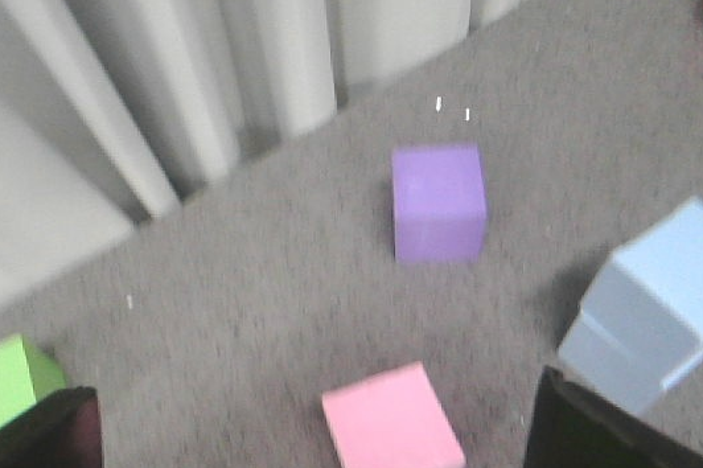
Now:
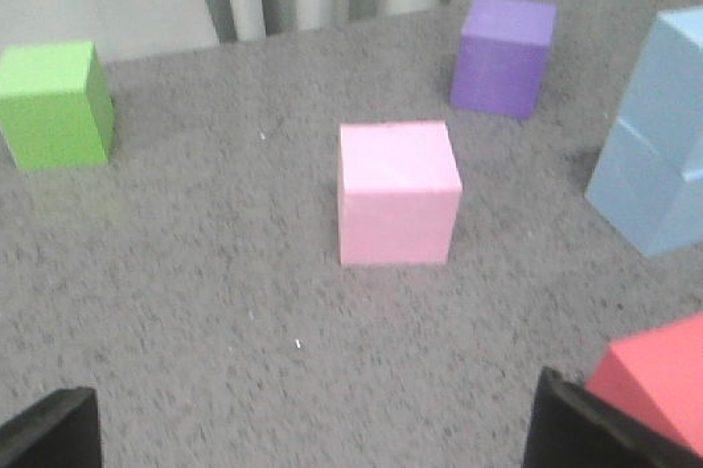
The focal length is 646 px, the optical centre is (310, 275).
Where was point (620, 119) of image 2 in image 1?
[586, 314]
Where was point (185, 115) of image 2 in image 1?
[136, 349]
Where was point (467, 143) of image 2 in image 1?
[427, 308]
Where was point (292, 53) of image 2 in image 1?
[216, 223]
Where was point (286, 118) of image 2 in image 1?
[240, 323]
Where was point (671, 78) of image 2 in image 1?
[636, 308]
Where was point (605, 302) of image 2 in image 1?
out of view
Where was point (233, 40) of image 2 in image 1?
[147, 220]
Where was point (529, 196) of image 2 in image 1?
[505, 366]
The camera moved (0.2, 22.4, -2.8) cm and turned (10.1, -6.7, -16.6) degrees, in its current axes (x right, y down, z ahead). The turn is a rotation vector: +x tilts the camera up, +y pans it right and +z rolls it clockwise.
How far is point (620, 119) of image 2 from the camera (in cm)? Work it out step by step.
In image 1: (586, 314)
Lens distortion: small
With the camera's turn undone = (586, 314) rotated by (-10.1, 6.7, 16.6) degrees = (650, 533)
Parallax in y = 533 - 119 = 414 px
Pixels from centre = 533 - 275 = 258 px
Depth = (focal length * move down - pixels from centre * move ahead) / parallax = (646 * 22.4 - 258 * (-2.8)) / 414 = (14470.4 - (-722.4)) / 414 = 15192.8 / 414 = 36.7 cm
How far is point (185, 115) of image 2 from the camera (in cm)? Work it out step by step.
In image 1: (136, 349)
Lens distortion: small
With the camera's turn undone = (136, 349) rotated by (-10.1, 6.7, 16.6) degrees = (180, 420)
Parallax in y = 420 - 115 = 305 px
Pixels from centre = 420 - 275 = 145 px
Depth = (focal length * move down - pixels from centre * move ahead) / parallax = (646 * 22.4 - 145 * (-2.8)) / 305 = (14470.4 - (-406)) / 305 = 14876.4 / 305 = 48.8 cm
